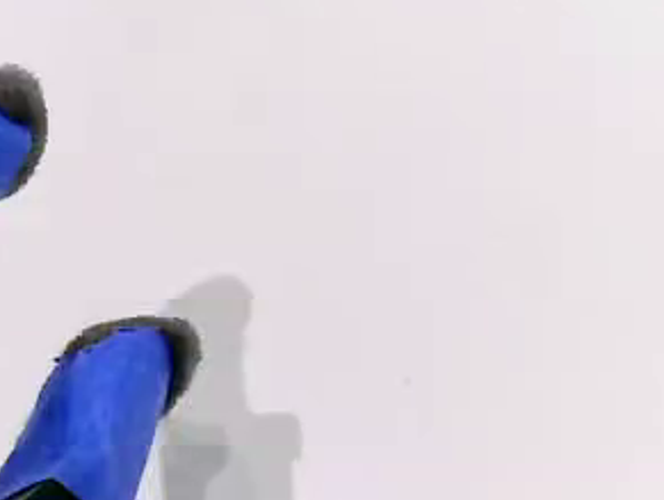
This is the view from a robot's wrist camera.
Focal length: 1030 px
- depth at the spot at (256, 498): 15 cm
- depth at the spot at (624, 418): 12 cm
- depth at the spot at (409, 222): 14 cm
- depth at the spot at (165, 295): 16 cm
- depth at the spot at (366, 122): 15 cm
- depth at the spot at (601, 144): 13 cm
